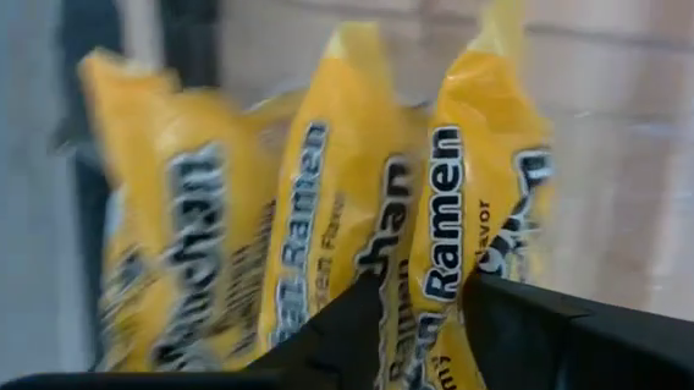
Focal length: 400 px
Looking through the wrist camera, the vertical separation between the gripper's forward line and the yellow packet @ (192, 166) is 3 cm up.
Measured against the claw, the yellow packet @ (192, 166) lies left.
Along the tool axis, the yellow packet @ (192, 166) sits beyond the tool tip by 1 cm.
